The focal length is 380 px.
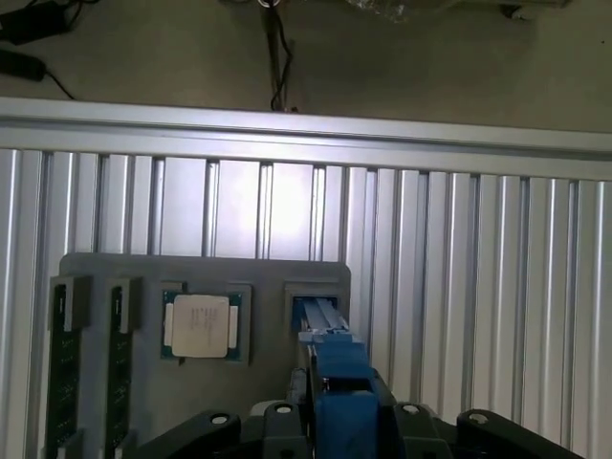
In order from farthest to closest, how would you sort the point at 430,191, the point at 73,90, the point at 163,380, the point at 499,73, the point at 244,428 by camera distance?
the point at 499,73 > the point at 73,90 > the point at 430,191 > the point at 163,380 > the point at 244,428

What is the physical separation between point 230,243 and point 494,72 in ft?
4.014

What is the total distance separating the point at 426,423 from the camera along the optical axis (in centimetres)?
9.2

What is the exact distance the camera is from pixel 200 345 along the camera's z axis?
0.830 ft

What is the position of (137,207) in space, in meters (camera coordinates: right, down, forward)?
(-0.125, -0.020, 0.279)

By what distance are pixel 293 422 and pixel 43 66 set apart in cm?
135.9

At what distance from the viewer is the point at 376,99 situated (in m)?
1.142

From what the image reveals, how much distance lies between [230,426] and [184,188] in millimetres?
219

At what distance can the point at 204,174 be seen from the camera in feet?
0.926

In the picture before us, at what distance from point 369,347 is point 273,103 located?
972mm

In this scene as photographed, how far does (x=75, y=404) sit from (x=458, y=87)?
125.0 cm

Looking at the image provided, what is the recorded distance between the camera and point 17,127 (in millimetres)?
271

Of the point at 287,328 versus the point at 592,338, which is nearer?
the point at 287,328

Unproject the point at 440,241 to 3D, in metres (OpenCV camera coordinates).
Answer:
(0.105, 0.006, 0.292)

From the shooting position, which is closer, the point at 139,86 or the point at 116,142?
the point at 116,142

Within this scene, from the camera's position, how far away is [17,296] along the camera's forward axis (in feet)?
0.894

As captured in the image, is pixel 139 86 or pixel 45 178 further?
pixel 139 86

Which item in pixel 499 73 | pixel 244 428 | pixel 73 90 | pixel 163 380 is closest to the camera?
pixel 244 428

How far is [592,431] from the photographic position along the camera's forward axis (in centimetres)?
29.5

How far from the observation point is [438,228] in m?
0.293

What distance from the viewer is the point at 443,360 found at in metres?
0.290

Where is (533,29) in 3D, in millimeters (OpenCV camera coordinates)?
(731, -657, 1193)

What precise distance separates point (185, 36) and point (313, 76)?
402 mm
